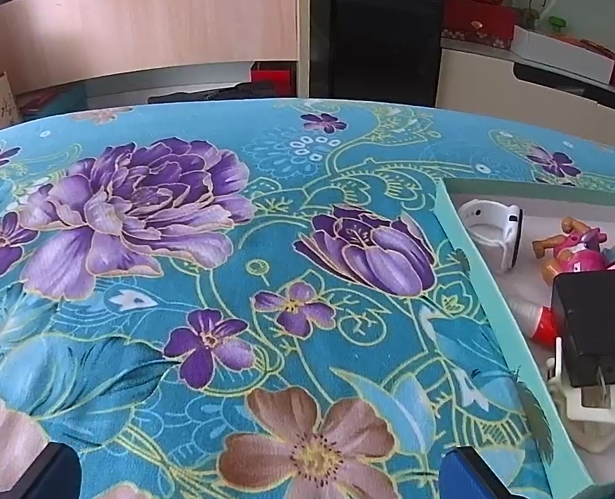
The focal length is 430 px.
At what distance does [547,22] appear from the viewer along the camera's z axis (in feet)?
4.603

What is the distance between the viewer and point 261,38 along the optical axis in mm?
1340

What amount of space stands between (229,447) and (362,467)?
0.188 ft

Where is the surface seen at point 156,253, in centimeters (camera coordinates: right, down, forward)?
(-9.7, 0.1, 26.5)

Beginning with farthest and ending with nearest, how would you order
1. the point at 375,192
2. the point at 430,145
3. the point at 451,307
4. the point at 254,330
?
1. the point at 430,145
2. the point at 375,192
3. the point at 451,307
4. the point at 254,330

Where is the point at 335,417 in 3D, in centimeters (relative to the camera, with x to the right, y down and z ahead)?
(1.4, 7.4, 18.1)

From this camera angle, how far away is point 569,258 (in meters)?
0.230

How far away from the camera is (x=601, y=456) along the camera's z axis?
162mm

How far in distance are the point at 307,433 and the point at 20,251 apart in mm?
242

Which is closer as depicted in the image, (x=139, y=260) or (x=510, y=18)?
(x=139, y=260)

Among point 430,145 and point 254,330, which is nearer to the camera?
point 254,330

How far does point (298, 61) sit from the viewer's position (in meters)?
0.989

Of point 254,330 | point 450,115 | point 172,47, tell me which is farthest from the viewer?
point 172,47

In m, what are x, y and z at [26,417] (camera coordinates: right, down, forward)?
(-0.135, 0.077, 0.163)

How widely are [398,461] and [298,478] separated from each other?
0.144 feet

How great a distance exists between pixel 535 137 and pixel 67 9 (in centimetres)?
149.4

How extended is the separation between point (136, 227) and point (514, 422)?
0.872 ft

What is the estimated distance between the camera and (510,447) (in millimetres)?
169

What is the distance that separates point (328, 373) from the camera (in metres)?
0.200

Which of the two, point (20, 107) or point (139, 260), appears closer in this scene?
point (139, 260)

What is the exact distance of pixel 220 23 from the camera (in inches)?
50.83

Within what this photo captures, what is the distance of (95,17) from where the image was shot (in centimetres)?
121.8
